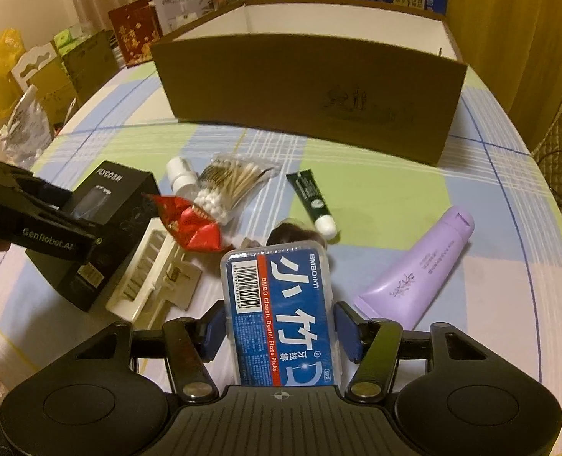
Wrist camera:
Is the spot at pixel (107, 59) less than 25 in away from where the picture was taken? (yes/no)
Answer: no
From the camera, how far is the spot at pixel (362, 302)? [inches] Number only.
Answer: 7.2
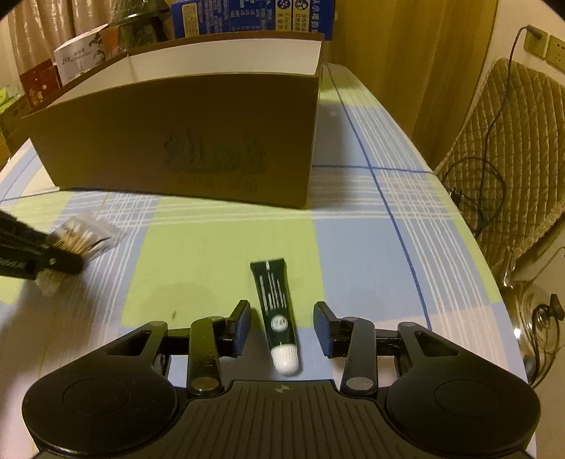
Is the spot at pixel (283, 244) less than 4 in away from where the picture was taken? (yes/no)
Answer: no
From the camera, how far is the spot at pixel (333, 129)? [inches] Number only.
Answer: 12.5
